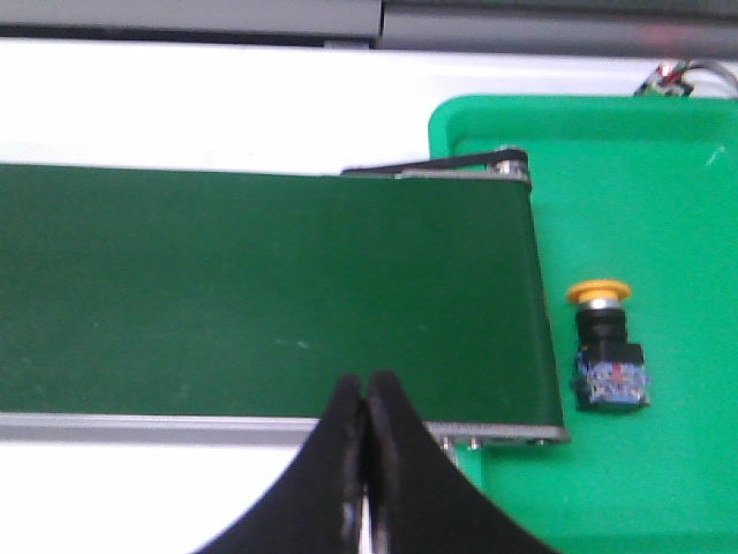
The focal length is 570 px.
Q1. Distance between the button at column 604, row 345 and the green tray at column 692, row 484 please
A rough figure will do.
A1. approx. 9 cm

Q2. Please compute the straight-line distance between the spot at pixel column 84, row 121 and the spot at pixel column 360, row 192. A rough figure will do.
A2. approx. 25 cm

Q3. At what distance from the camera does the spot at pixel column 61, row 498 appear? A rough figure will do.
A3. approx. 31 cm

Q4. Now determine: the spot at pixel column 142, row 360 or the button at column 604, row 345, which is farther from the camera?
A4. the button at column 604, row 345

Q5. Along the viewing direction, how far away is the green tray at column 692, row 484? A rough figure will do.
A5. approx. 32 cm

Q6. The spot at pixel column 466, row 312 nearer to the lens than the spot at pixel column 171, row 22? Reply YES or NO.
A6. YES

